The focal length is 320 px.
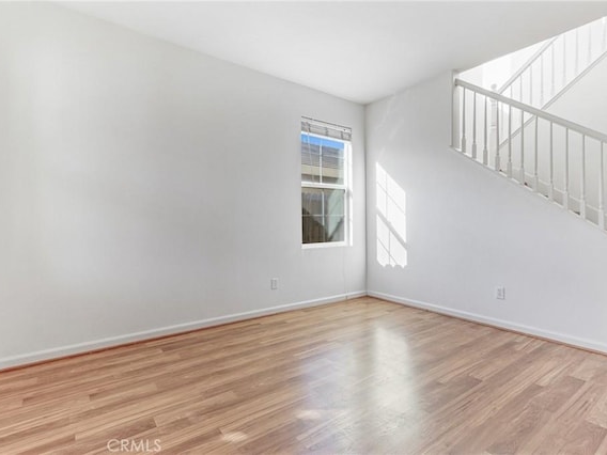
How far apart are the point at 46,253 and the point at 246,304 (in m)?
1.72

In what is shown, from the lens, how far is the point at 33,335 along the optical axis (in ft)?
7.69

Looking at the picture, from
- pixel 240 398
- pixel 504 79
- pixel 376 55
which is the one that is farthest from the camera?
pixel 504 79

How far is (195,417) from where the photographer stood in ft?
5.50

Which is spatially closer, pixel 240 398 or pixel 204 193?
pixel 240 398

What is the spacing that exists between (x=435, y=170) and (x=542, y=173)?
1176 mm

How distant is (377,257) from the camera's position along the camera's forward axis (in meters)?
4.27

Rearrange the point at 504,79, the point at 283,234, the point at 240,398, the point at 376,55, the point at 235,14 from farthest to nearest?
1. the point at 504,79
2. the point at 283,234
3. the point at 376,55
4. the point at 235,14
5. the point at 240,398

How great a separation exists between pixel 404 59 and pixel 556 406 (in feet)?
9.92

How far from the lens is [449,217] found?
3452 millimetres

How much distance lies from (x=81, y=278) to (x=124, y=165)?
94 cm

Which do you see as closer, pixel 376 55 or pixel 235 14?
pixel 235 14

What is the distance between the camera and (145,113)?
276cm

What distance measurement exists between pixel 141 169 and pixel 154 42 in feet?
3.67

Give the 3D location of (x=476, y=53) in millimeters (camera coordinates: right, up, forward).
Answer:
(1662, 1670, 3070)

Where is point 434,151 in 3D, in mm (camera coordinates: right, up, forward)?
(1468, 856, 3584)

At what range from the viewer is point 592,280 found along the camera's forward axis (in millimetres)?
2521

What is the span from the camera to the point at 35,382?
2077 millimetres

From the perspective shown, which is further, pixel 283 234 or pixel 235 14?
pixel 283 234

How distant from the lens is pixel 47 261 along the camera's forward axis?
239 cm

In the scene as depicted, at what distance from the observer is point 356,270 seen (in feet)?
14.2

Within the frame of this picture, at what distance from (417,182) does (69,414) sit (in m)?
3.61

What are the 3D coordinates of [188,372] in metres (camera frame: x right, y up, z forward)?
(-0.77, -0.97, 2.19)
